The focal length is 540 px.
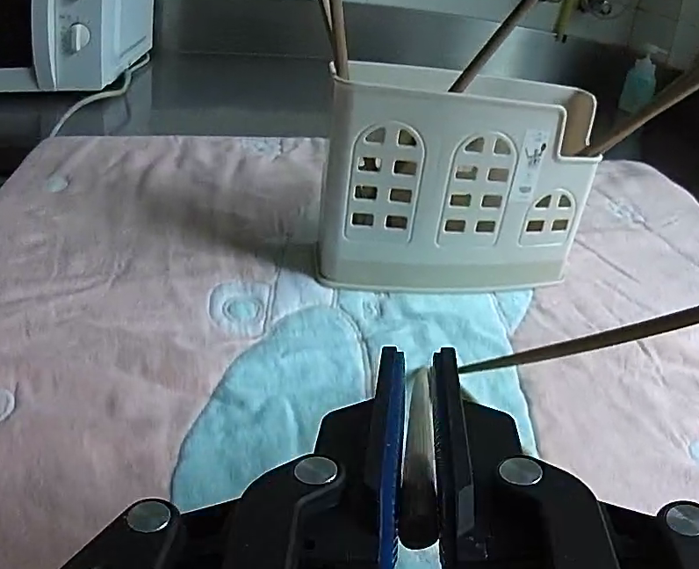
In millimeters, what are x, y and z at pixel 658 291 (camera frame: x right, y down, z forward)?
(256, 11, 401)

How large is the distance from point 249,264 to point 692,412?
31.9 cm

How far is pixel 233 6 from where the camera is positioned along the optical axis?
0.961 meters

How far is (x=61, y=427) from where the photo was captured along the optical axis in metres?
0.247

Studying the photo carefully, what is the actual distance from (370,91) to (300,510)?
266 mm

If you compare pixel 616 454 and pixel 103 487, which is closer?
pixel 103 487

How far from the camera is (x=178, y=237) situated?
40.3 cm

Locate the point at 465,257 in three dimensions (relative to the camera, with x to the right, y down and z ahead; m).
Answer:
(0.080, -0.019, 0.370)

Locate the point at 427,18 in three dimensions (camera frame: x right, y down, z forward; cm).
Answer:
(15.1, -55.0, 101.9)

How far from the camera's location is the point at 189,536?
76 mm

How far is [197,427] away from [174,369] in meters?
0.044

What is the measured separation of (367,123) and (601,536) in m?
0.280

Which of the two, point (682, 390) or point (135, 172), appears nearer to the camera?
point (682, 390)

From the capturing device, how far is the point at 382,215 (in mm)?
348

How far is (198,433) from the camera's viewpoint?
261 mm

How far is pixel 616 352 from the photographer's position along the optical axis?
1.105 ft

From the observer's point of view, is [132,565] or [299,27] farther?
[299,27]

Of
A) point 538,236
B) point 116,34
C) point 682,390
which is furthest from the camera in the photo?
point 116,34

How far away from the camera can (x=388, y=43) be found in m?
1.041

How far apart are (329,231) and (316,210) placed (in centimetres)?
11.0

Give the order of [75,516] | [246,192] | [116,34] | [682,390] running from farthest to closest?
[116,34], [246,192], [682,390], [75,516]

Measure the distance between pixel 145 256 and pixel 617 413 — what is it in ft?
1.098

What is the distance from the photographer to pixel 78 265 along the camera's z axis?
0.359 meters
